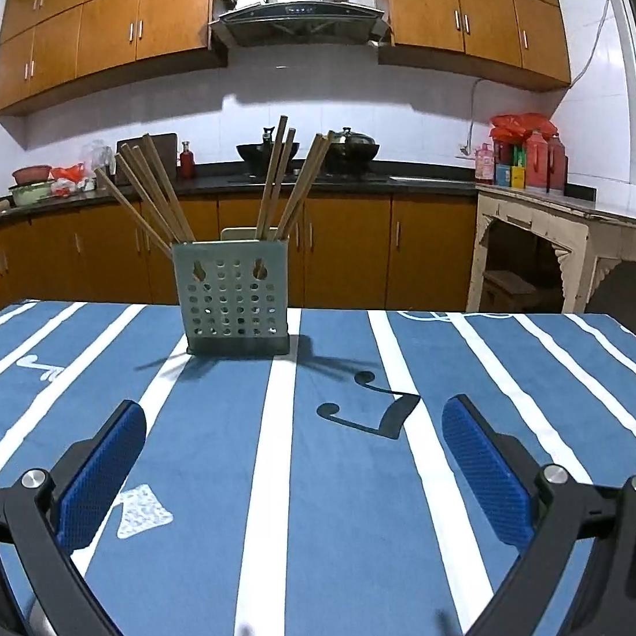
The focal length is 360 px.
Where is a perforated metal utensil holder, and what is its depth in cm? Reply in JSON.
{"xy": [232, 286], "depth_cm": 40.3}
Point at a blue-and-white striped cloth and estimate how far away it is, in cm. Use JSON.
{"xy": [265, 535], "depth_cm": 20.5}
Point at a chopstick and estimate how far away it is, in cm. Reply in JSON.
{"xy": [265, 216], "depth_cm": 36.6}
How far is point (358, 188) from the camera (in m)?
1.471
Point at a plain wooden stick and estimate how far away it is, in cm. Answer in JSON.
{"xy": [149, 148], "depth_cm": 31.3}
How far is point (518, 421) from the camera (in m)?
0.296
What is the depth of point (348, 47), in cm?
171.0
